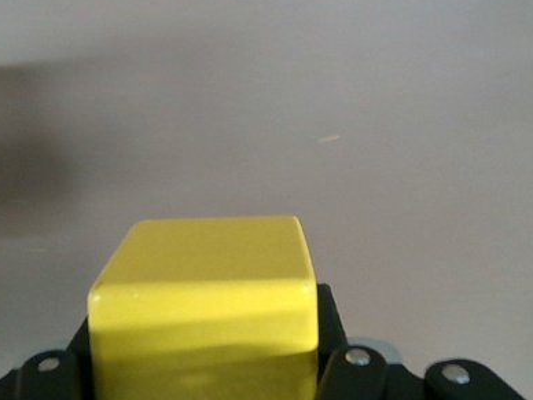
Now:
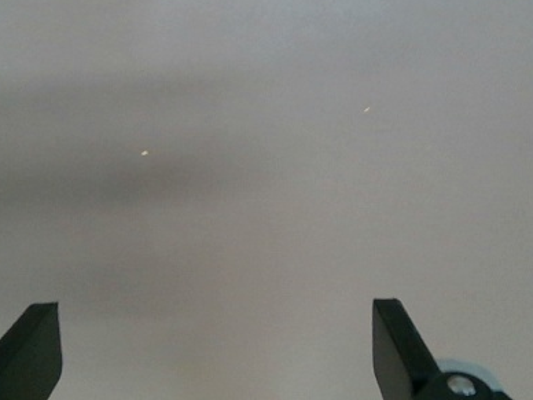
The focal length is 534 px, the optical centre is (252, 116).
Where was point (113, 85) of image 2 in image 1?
[299, 61]
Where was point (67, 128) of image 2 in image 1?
[248, 115]
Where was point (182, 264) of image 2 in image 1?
[380, 253]
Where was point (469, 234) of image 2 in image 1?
out of view
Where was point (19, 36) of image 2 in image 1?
[188, 14]
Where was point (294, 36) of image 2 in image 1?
out of view
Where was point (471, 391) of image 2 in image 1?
on the gripper
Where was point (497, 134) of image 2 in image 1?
out of view
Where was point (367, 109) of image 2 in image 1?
out of view
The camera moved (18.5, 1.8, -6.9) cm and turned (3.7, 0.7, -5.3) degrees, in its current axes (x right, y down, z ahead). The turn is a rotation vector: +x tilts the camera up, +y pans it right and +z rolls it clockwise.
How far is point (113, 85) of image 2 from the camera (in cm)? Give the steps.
Same point in image 1: (299, 61)
Lens distortion: small
Without the rotation = (299, 61) rotated by (-3.7, -0.7, 5.3) degrees = (296, 100)
Parallax in x = 296 - 113 = 183 px
Pixels from centre = 296 - 252 = 44 px
Depth = (focal length × move right - pixels from centre × move ahead) / parallax = (534 × 18.5 - 44 × (-6.9)) / 183 = (9879 - (-303.6)) / 183 = 10182.6 / 183 = 55.6 cm
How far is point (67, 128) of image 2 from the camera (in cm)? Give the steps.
Same point in image 1: (248, 115)
Lens distortion: small
Without the rotation = (248, 115) rotated by (-3.7, -0.7, 5.3) degrees = (240, 149)
Parallax in x = 240 - 67 = 173 px
Pixels from centre = 240 - 252 = -12 px
Depth = (focal length × move right - pixels from centre × move ahead) / parallax = (534 × 18.5 - (-12) × (-6.9)) / 173 = (9879 - 82.8) / 173 = 9796.2 / 173 = 56.6 cm
